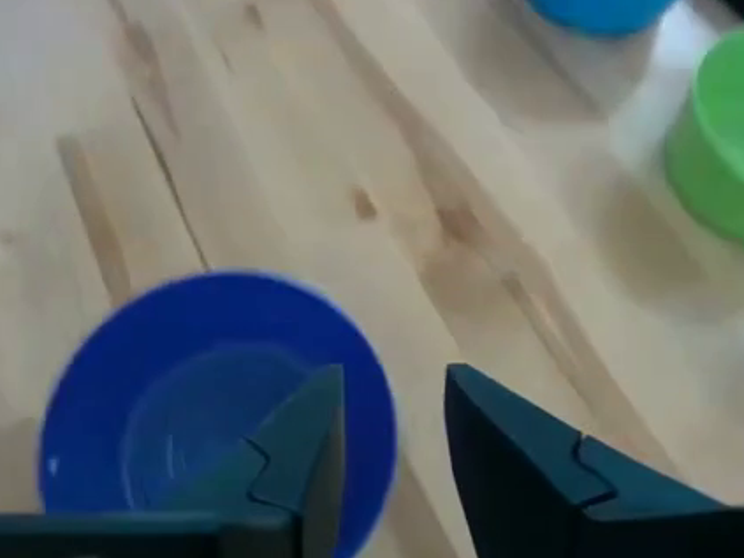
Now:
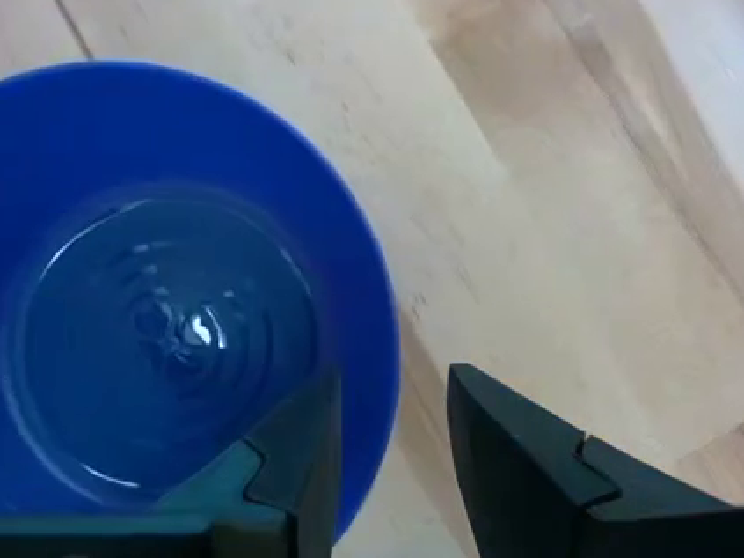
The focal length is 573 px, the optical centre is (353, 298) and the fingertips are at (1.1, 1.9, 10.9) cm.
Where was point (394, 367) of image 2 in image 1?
[392, 458]
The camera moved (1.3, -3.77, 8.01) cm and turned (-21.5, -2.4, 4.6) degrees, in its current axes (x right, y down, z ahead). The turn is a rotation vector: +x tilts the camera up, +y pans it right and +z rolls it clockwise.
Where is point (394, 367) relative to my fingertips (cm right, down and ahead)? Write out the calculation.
Same point in image 1: (392, 458)
Lens distortion: small
With the camera's turn undone = (392, 458) rotated by (21.5, 2.4, -4.6) degrees = (419, 235)
Disparity in y = 235 - 367 = -132 px
Pixels from centre = 235 - 298 = -63 px
Depth = (focal length * move down - pixels from centre * move ahead) / disparity = (573 * (-3.77) - (-63) * 8.01) / (-132) = (-2160.21 - (-504.63)) / (-132) = -1655.58 / (-132) = 12.5 cm
Right of the camera = (x - centre x) * depth / focal length = (394 - 353) * 12.5 / 573 = 0.9 cm
Down from the camera = (y - centre y) * depth / focal length = (367 - 298) * 12.5 / 573 = 1.5 cm
From the fingertips = (right, down, depth) - fingertips = (0.9, 1.5, 12.5) - (1.1, 1.9, 10.9) = (-0.2, -0.4, 1.6) cm
Is that point where the fingertips would close? no
